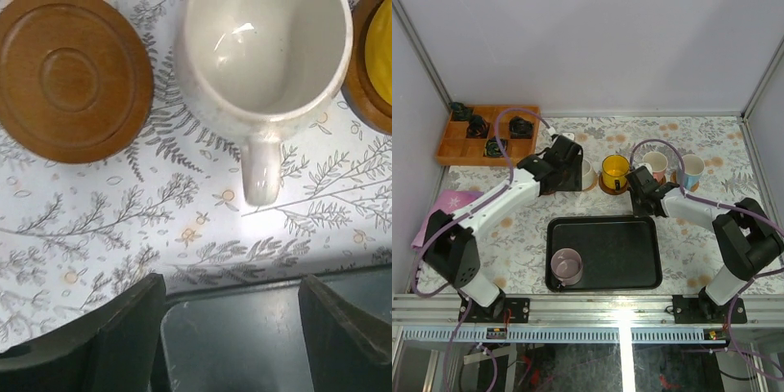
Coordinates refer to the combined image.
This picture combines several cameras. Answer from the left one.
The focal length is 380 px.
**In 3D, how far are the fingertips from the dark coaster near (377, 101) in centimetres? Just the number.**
18.7

